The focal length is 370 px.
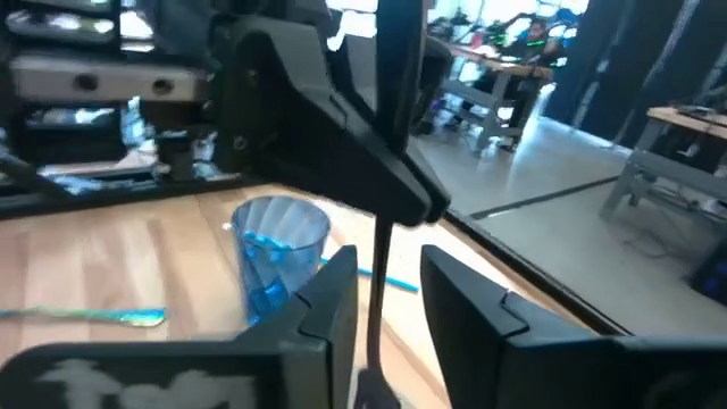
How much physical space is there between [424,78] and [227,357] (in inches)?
7.76

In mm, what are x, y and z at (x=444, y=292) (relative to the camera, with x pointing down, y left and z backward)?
(21, -19, -84)

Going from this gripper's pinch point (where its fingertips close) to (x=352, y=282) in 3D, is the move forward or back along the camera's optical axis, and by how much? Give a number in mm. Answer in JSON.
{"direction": "back", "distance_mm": 26}

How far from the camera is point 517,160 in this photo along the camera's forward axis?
349.7 cm

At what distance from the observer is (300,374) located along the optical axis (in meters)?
0.04

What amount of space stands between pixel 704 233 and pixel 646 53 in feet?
6.76

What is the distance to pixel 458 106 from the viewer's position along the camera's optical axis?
12.195 ft

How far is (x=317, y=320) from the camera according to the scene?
0.208 ft

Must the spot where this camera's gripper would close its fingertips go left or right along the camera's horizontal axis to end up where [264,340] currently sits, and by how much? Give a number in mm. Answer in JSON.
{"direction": "left", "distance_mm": 26}

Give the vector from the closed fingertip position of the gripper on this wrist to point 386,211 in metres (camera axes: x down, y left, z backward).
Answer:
(-0.015, 0.003, -0.008)

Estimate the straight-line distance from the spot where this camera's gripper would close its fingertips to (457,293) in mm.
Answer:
34

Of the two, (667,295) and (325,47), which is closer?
(325,47)

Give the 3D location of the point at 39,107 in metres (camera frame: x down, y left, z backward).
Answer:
(-0.026, 0.090, -0.103)

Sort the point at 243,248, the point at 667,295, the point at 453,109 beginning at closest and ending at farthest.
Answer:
1. the point at 243,248
2. the point at 667,295
3. the point at 453,109

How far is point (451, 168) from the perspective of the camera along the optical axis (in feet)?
10.04

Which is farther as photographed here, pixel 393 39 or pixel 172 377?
pixel 393 39

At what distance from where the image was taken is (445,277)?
0.272 ft

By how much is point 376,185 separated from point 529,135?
4.63 meters

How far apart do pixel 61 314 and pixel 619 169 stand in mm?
4542

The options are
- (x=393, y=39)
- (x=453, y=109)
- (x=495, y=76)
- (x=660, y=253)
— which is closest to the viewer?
(x=393, y=39)

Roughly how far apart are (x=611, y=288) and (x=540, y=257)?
38.7 cm

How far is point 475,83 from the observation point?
3.48m

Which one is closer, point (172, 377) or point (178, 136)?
point (172, 377)

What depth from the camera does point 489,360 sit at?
2.53 inches

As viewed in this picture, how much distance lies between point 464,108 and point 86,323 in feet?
12.36

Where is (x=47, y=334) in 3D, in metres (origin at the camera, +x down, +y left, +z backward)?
(0.117, 0.275, -0.320)

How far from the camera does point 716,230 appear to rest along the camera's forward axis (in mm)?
2810
